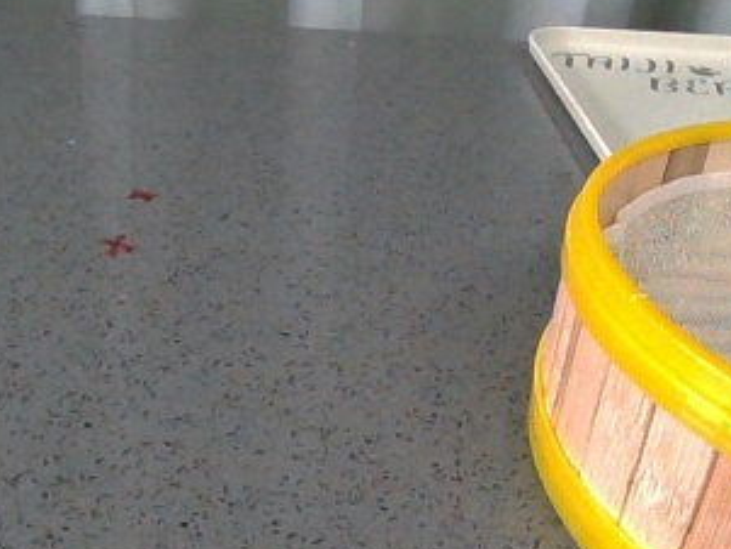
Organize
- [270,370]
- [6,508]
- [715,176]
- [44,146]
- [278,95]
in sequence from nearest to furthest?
[6,508] → [270,370] → [715,176] → [44,146] → [278,95]

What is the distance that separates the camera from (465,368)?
1.052 ft

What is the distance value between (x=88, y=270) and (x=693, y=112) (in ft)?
1.263

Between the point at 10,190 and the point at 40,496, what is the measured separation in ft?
0.687

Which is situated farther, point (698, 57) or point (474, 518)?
point (698, 57)

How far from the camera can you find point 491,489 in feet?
0.874

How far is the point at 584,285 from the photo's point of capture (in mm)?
245

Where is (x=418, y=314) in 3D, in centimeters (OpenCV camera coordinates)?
(1.9, 1.5, 35.0)

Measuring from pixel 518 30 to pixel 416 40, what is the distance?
0.078m

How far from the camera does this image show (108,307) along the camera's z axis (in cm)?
33.8

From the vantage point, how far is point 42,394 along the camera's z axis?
0.289 m

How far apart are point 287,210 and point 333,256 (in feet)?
0.149

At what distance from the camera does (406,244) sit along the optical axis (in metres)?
0.400

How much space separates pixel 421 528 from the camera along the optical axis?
0.819ft

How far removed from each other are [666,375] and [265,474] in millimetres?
111

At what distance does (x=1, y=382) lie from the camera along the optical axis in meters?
0.292

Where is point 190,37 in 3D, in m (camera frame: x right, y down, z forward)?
(-0.119, -0.159, 0.661)

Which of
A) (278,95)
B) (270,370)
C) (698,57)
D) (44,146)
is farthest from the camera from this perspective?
(698,57)

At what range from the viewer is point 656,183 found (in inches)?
13.06

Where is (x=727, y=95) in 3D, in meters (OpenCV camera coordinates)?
(0.223, -0.109, 0.623)

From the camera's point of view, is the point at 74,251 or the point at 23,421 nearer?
the point at 23,421

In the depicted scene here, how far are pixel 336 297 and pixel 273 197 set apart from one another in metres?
0.093

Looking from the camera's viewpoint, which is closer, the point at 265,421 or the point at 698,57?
the point at 265,421
